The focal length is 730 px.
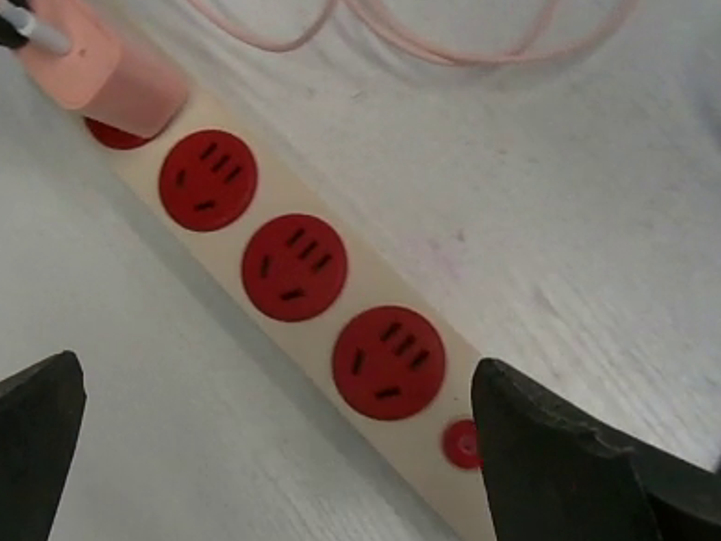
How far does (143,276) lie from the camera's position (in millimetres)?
283

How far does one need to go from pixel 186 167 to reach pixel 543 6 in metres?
0.145

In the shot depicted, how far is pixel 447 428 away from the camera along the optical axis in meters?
0.229

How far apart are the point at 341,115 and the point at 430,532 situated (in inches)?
6.17

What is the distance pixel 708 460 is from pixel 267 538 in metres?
0.153

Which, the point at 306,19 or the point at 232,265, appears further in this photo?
the point at 306,19

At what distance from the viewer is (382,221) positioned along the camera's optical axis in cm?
27.3

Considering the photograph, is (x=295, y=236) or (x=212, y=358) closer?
(x=295, y=236)

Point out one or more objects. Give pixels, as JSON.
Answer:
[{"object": "pink cable", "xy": [514, 58]}]

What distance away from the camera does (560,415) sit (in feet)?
0.363

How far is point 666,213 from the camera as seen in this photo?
0.258m

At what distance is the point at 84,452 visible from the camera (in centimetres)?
27.6

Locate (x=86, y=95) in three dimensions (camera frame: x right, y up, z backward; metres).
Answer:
(-0.083, 0.053, -0.216)

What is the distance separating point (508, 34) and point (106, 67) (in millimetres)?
147

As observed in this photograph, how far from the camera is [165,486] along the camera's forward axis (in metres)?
0.269

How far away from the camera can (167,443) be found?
27.2cm

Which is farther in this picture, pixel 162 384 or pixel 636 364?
pixel 162 384

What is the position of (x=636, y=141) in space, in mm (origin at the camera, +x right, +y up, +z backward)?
(97, 45, -263)
